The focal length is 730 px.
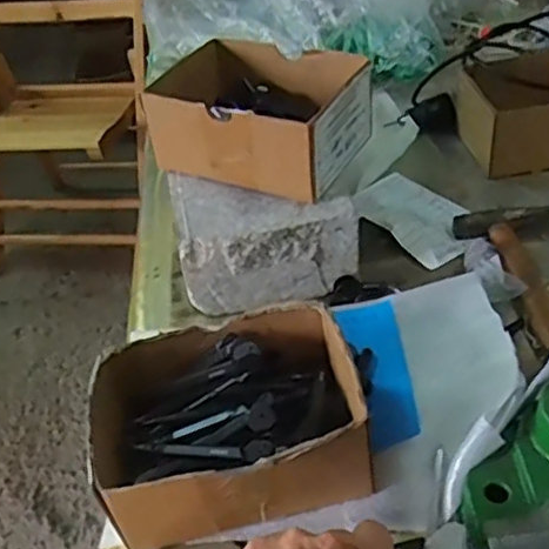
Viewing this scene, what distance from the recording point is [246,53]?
26.14 inches

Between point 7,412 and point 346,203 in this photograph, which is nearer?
point 346,203

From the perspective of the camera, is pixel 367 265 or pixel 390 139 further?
pixel 390 139

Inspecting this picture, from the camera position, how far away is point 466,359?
501mm

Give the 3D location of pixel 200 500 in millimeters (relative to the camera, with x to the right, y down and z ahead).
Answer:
(-42, 128, 409)

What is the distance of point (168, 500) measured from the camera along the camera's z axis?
1.328 ft

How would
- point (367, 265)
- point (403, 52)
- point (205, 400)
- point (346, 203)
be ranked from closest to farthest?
point (205, 400), point (346, 203), point (367, 265), point (403, 52)

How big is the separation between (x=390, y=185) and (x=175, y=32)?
0.454 meters

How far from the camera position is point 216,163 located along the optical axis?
1.984 feet

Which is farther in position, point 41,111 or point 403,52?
point 41,111

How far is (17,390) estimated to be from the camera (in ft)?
4.226

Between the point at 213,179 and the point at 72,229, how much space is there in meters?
1.065

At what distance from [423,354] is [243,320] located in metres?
0.132

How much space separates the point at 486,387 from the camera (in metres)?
0.481

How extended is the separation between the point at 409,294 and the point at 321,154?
127 millimetres

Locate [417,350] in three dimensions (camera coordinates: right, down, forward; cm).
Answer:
(10.3, 5.5, 52.5)

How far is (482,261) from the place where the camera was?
1.938ft

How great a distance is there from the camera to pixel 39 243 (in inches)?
63.24

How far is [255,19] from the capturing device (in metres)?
0.942

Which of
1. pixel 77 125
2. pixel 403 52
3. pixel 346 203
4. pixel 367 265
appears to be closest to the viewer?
pixel 346 203

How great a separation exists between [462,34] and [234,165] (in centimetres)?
56.4

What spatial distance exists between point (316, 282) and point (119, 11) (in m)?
1.106

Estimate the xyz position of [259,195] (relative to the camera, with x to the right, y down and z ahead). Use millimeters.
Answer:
(-12, -63, 595)
